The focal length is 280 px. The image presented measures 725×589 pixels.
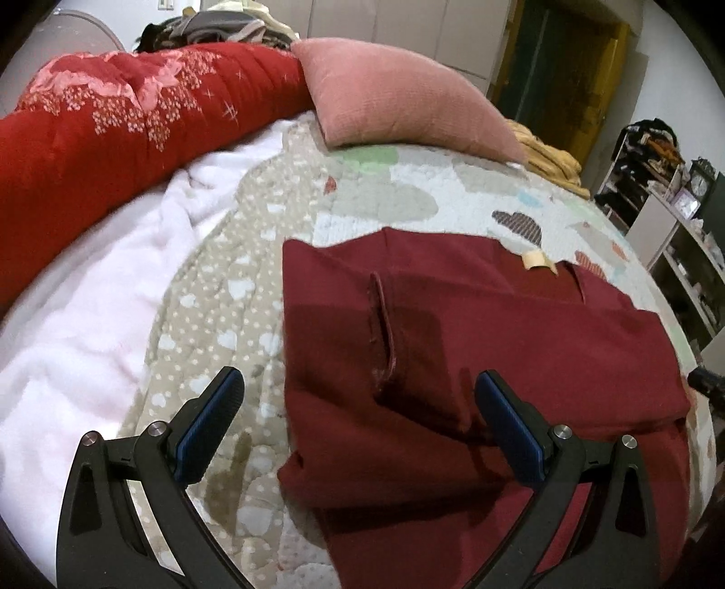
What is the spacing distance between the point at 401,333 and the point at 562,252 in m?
0.281

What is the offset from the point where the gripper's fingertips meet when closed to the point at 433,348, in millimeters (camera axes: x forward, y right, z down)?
(5, 38, -9)

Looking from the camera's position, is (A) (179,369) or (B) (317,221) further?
(B) (317,221)

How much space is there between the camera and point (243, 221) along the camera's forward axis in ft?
0.704

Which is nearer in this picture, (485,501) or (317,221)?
(485,501)

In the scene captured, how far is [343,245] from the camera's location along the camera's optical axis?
0.198 m

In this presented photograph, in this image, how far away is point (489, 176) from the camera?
0.377m

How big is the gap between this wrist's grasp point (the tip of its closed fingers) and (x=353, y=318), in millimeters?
27

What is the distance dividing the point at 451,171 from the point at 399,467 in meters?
0.375

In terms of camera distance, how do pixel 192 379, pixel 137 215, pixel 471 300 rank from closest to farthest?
pixel 192 379 < pixel 471 300 < pixel 137 215

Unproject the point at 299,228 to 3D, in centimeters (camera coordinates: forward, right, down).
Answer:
(22.4, -4.9, -5.7)

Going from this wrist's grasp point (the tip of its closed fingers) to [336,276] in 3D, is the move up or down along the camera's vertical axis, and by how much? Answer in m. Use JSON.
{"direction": "up", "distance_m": 0.046}

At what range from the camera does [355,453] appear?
0.095 m

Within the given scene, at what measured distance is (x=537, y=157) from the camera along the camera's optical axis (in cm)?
49.0

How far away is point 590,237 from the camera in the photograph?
12.82 inches

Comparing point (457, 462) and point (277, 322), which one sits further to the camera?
point (277, 322)

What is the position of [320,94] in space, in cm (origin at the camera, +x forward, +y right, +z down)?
(34.5, -5.9, -31.0)

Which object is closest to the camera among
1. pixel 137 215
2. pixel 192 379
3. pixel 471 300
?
pixel 192 379

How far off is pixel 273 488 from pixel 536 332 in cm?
17.3

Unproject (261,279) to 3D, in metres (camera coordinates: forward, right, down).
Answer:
(0.180, -0.065, -0.012)

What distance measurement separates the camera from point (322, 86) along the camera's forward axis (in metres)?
0.343

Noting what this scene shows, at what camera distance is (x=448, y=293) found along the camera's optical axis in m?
0.161

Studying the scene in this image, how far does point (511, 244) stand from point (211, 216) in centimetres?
29.6

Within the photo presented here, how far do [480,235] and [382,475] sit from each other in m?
0.221

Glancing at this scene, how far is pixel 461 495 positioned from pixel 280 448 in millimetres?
86

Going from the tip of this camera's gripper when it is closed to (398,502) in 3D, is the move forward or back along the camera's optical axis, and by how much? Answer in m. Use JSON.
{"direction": "back", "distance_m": 0.040}

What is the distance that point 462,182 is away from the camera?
34.1 centimetres
